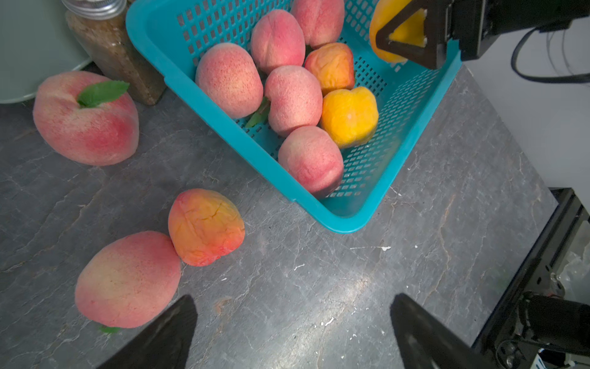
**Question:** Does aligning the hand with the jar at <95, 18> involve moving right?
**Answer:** no

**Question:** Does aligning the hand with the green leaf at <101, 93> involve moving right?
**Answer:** no

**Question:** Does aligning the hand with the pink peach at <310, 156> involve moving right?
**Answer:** yes

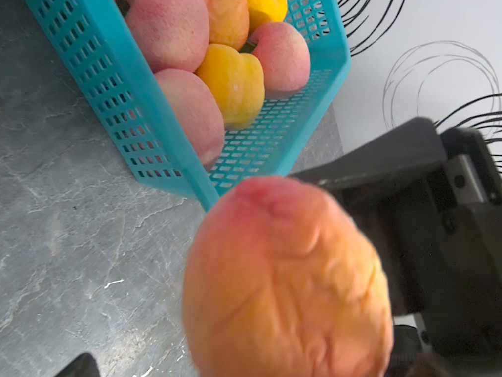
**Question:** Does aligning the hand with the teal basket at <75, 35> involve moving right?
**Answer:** no

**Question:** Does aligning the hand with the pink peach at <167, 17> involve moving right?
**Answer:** no

